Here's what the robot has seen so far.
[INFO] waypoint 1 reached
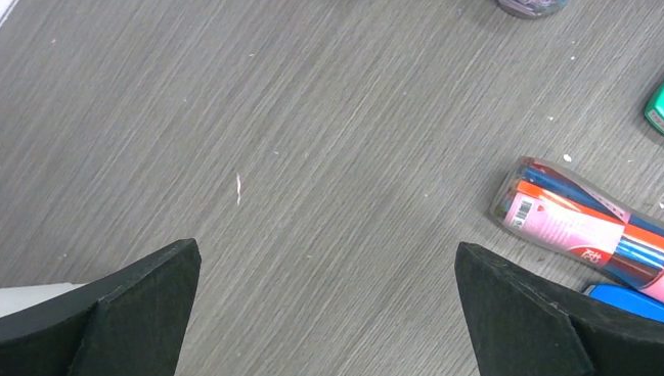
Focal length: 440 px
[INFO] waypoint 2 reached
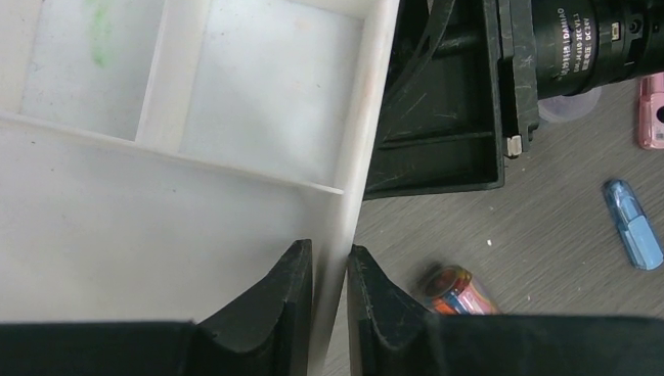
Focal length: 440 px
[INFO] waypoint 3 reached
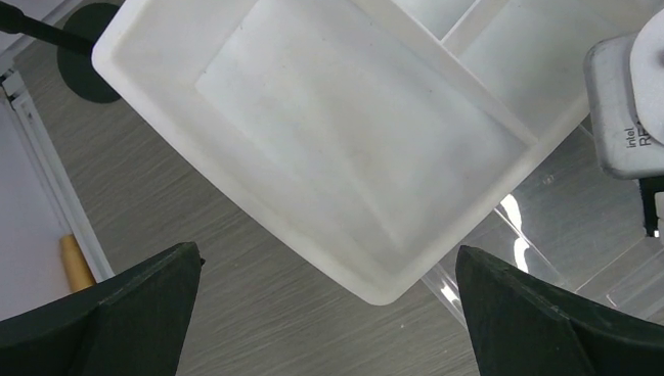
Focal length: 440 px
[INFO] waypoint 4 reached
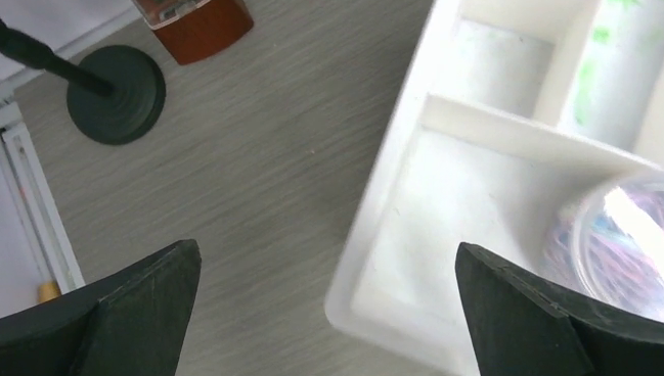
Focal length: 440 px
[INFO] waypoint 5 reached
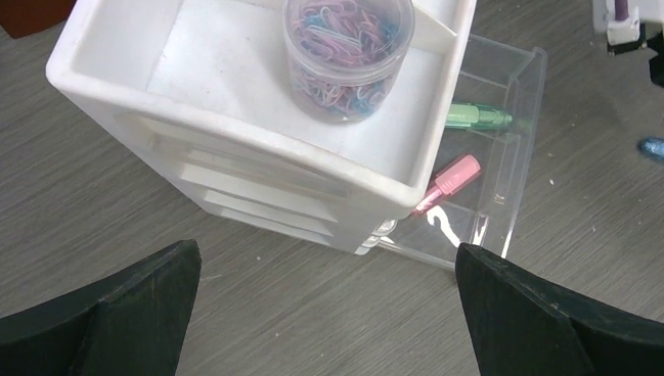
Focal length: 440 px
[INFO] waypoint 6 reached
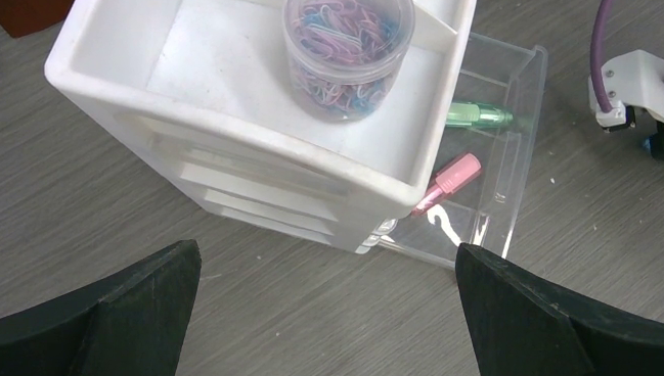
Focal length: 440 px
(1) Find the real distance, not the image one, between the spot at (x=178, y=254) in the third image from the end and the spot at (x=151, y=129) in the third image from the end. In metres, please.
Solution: 0.387 m
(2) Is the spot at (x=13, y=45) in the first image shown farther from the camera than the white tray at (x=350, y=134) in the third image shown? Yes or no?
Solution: yes
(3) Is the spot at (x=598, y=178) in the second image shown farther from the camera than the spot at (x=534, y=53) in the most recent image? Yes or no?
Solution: no
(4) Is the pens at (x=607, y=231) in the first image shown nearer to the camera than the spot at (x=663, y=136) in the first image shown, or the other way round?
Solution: the pens at (x=607, y=231) in the first image shown
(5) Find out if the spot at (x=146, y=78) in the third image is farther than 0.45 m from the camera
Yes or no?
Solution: no
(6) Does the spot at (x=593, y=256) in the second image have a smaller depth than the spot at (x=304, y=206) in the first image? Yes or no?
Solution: no
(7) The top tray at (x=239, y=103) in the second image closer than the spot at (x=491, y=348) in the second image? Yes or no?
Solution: no
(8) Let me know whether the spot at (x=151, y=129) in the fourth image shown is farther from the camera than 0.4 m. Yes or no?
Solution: yes
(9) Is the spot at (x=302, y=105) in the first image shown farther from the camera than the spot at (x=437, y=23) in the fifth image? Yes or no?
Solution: yes
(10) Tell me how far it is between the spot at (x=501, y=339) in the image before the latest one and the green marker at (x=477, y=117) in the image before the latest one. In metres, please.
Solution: 0.368 m
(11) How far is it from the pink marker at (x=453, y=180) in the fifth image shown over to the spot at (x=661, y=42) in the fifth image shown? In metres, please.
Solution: 0.190 m
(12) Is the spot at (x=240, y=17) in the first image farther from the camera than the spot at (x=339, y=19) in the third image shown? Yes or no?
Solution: yes
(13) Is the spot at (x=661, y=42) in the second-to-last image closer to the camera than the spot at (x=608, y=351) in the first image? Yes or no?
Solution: no
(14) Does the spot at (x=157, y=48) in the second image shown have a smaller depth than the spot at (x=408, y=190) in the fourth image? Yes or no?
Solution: yes
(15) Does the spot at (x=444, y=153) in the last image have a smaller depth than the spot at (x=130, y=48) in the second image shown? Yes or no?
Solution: no
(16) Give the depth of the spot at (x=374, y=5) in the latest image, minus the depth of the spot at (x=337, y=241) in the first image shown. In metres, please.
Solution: -0.126 m
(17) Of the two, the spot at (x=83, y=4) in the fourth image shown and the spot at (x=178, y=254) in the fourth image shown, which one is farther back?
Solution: the spot at (x=83, y=4) in the fourth image shown
